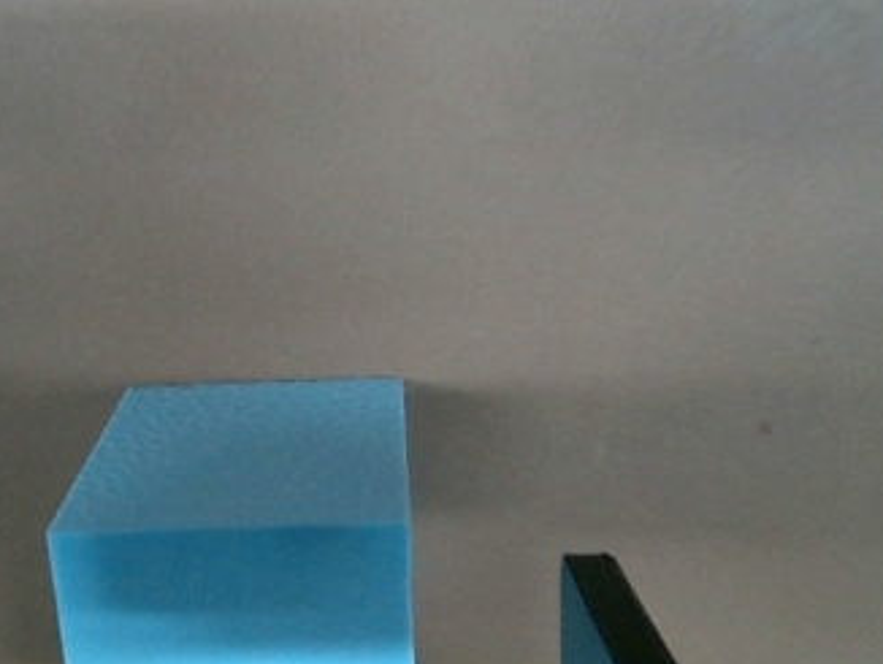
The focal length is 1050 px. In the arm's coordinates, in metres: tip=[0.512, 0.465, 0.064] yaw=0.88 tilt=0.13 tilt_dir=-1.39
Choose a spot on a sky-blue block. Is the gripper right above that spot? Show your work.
Sky-blue block: at (242, 616)
Spot straight below the gripper: (254, 578)
Gap right in the image ≈ -0.002 m
Gap up in the image ≈ -0.007 m
Image right, in the arm's axes = (cos(yaw), sin(yaw)) = (cos(0.88), sin(0.88)) = (0.637, 0.771)
Image up, in the arm's axes = (-sin(yaw), cos(yaw)) = (-0.771, 0.637)
Move = gap right × image right + gap up × image up = -0.002 × (0.637, 0.771) + (-0.007) × (-0.771, 0.637) = (0.004, -0.006) m
Goal = tip + move = (0.512, 0.465) + (0.004, -0.006) = (0.516, 0.459) m
Distance to move = √(0.004² + (-0.006)²) = 0.007 m
Lined up (within 0.02 m)? 0.007 < 0.02, so yes
